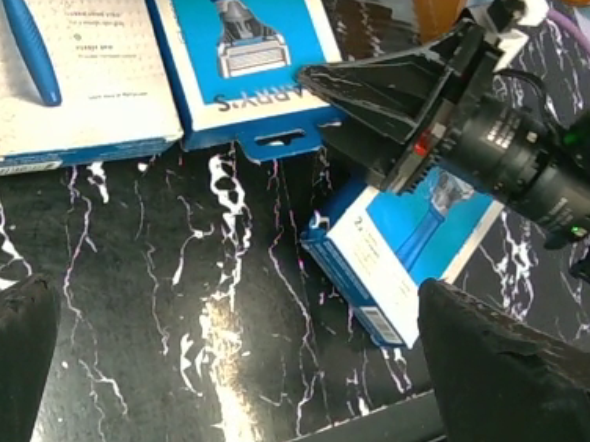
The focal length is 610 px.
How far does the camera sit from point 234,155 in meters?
0.44

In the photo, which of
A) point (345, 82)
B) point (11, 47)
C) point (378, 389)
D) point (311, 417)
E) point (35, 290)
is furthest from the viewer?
point (378, 389)

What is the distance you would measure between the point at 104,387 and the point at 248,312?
0.362ft

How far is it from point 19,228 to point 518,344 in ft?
1.00

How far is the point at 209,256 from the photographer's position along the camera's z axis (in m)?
0.41

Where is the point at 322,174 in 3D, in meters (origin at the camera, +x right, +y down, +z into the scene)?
(0.021, -0.036, 0.484)

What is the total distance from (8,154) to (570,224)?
33.0cm

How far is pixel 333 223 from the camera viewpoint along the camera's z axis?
16.81 inches

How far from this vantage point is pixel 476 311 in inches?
4.82

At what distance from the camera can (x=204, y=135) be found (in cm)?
35.7

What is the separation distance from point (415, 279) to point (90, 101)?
27.2cm

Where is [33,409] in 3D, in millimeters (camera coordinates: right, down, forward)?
(-56, 40, 127)

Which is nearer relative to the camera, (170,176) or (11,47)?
(11,47)

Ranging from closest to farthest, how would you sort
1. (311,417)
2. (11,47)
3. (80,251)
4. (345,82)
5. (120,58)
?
(11,47)
(120,58)
(80,251)
(345,82)
(311,417)

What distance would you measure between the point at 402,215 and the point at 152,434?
0.24 metres

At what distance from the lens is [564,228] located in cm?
39.7

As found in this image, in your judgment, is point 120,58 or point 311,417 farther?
point 311,417

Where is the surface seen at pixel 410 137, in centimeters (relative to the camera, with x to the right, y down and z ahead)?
(7.0, -5.1, 38.0)

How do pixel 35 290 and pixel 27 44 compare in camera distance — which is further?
pixel 27 44

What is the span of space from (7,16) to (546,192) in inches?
12.78

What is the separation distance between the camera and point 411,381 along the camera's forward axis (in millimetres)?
493

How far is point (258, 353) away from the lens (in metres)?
0.41

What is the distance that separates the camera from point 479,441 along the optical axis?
0.12 meters
